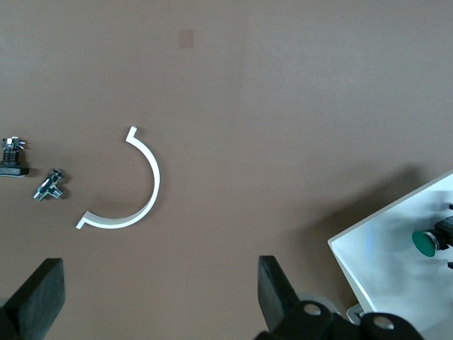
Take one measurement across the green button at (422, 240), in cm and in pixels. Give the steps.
Physical span ≈ 4.1 cm
Edge pixels: (418, 231), (430, 256)
Span in pixels = √((430 - 418)² + (256 - 231)²) = 28 px
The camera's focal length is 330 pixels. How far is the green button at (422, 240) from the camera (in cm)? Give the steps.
Depth = focal length × physical span / span in pixels = 330 × 4.1 / 28 = 48.3 cm
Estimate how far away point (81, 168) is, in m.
0.560
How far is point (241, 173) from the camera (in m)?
0.568
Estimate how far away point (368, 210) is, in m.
0.585
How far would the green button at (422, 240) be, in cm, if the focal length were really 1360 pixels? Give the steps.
Depth = focal length × physical span / span in pixels = 1360 × 4.1 / 28 = 199.1 cm
